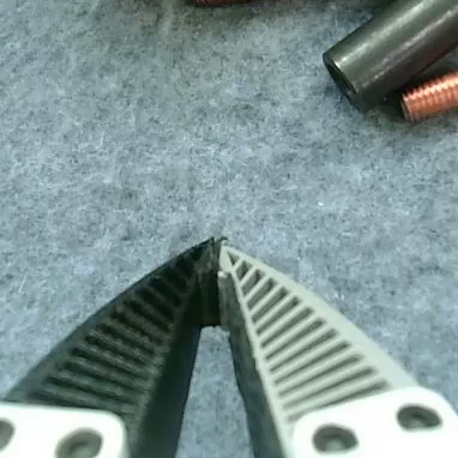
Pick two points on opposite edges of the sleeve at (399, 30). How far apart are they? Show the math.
Actual size ≈ 1.7 cm
Edges: (384, 9), (426, 67)
Size in pixels = √((426 - 384)² + (67 - 9)²) = 72 px
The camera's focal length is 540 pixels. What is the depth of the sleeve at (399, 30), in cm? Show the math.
Distance from the camera = focal length × actual size / size in pixels = 540 × 1.7 / 72 = 12.8 cm
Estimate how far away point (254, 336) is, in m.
0.095
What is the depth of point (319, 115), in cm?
14.0
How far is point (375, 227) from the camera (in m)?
0.134
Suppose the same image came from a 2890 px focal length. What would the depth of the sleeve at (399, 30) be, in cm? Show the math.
Distance from the camera = focal length × actual size / size in pixels = 2890 × 1.7 / 72 = 68.2 cm
